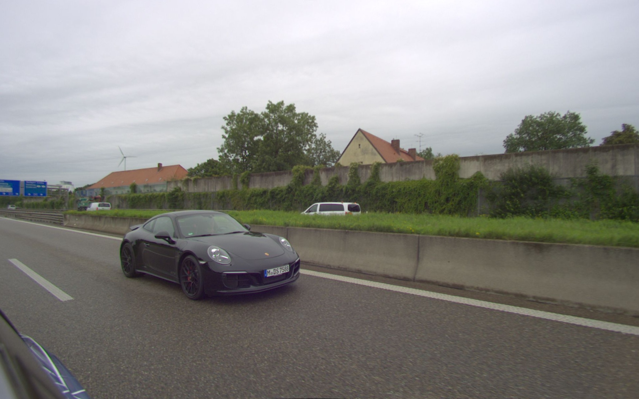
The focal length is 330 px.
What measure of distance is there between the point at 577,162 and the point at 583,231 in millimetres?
26016

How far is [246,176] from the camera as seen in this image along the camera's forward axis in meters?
46.7

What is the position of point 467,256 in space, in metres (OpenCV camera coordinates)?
(2.55, 0.93, 5.52)

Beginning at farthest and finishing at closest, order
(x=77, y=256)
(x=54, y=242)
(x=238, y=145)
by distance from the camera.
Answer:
(x=238, y=145)
(x=54, y=242)
(x=77, y=256)

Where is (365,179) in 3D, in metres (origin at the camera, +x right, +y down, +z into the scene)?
(5.58, -1.96, 36.00)

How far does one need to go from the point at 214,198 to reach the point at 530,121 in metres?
59.2

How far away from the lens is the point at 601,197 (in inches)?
939

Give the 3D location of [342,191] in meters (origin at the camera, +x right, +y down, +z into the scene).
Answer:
(3.08, -0.78, 36.98)

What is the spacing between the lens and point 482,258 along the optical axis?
17.5 feet

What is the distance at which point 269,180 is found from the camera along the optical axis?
44667mm

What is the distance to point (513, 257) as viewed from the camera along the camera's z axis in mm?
5077

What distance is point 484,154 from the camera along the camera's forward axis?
96.6 feet

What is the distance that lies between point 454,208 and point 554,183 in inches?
297

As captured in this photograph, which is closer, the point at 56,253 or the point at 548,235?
the point at 548,235

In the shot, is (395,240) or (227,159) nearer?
(395,240)

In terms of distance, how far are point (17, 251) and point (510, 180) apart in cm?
3059

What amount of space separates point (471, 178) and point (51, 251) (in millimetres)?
29240

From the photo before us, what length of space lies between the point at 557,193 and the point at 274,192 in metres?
29.3

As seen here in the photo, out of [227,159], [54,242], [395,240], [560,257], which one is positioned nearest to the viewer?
[560,257]

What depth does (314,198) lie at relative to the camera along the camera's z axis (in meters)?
39.5

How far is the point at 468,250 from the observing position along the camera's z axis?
217 inches

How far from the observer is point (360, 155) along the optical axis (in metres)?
44.2

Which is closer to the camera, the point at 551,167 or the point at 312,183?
the point at 551,167
